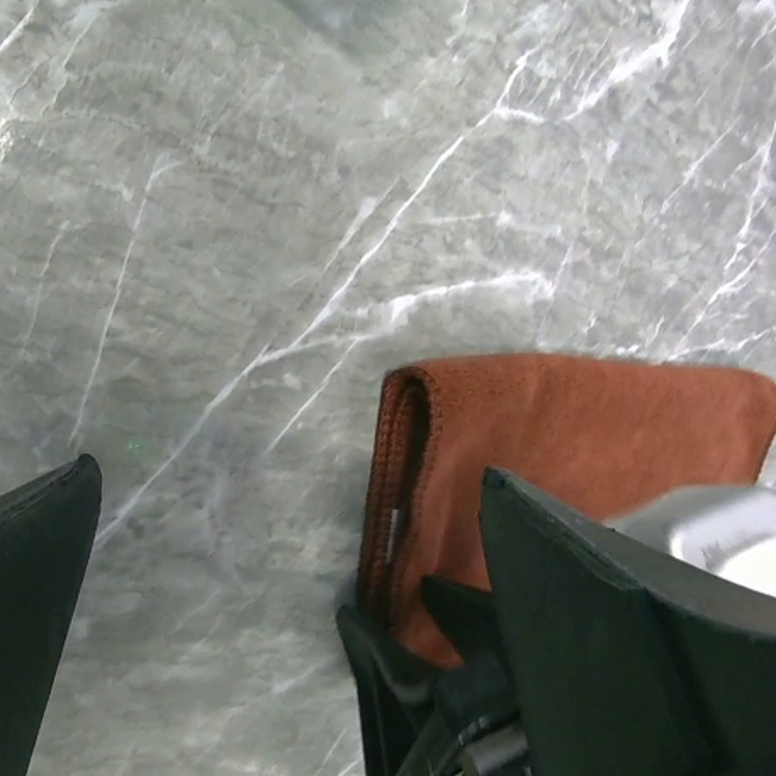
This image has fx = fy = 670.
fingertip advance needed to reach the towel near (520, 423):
11.0 cm
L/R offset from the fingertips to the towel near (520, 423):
10.2 cm to the right
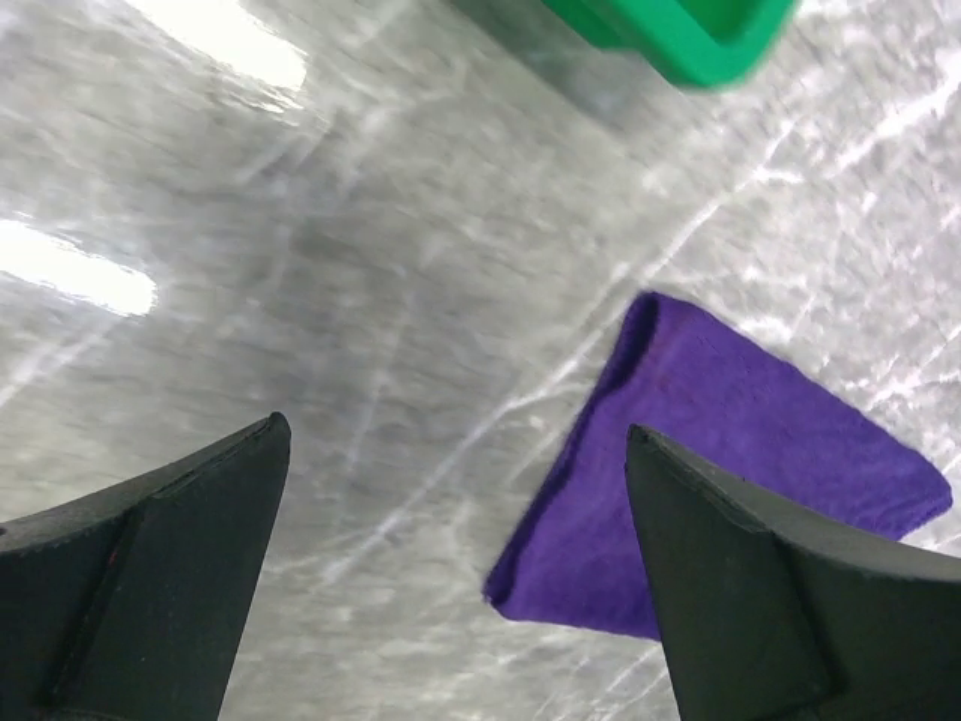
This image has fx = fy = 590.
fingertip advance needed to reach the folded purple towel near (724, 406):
8.8 cm
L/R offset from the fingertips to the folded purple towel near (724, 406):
12.6 cm to the right
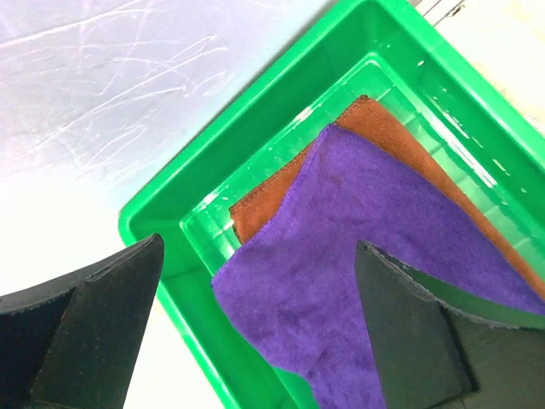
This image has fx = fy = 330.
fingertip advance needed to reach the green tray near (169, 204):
9.0 cm
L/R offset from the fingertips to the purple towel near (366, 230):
6.9 cm to the right
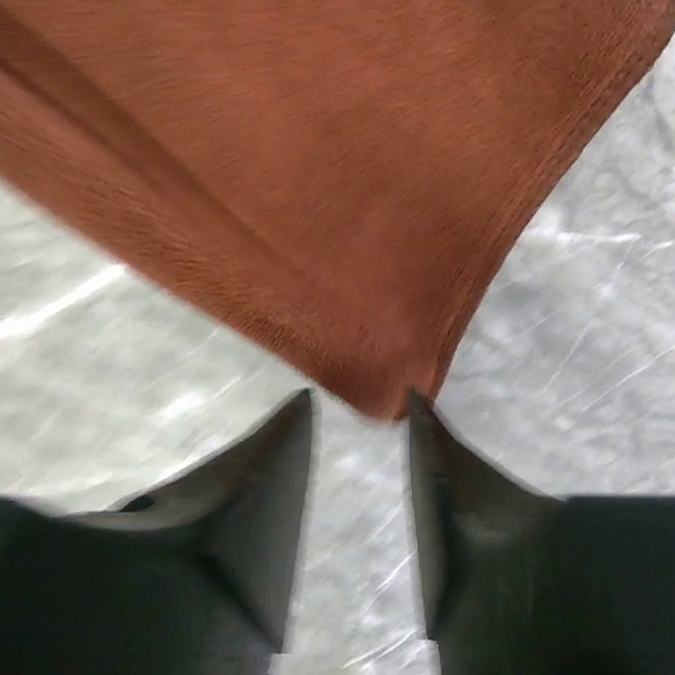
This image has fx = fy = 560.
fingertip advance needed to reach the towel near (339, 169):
5.3 cm
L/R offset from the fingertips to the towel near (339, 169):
0.6 cm to the left
